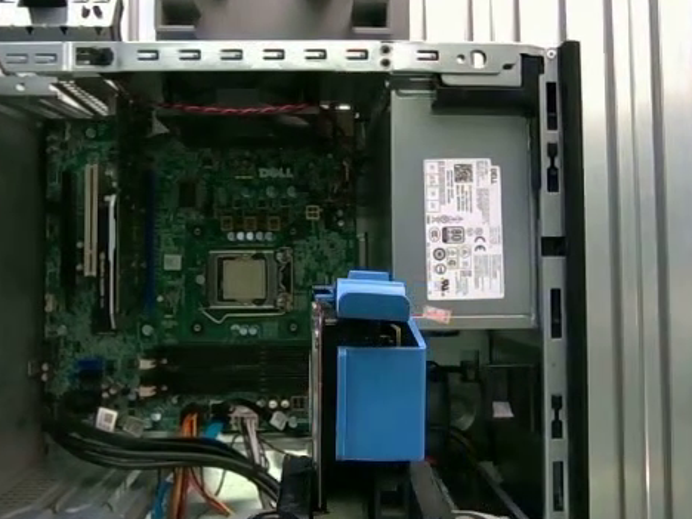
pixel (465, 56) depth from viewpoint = 311 mm
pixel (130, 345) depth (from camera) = 448 mm
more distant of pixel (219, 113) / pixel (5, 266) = pixel (5, 266)
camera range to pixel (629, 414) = 490 mm
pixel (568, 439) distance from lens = 315 mm
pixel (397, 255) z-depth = 322 mm
